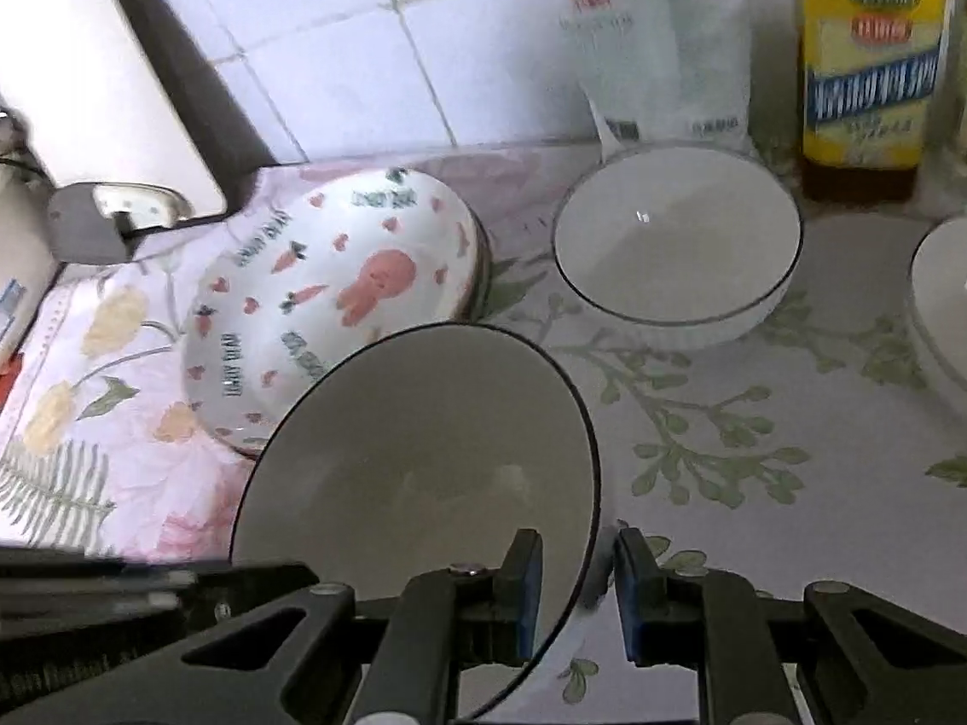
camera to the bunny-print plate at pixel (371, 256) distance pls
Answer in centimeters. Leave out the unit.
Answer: 36.9
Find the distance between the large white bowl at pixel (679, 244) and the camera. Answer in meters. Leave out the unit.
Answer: 0.323
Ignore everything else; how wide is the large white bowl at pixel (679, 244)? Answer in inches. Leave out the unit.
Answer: 4.5
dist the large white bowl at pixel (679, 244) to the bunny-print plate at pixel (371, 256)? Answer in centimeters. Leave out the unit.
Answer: 18.5
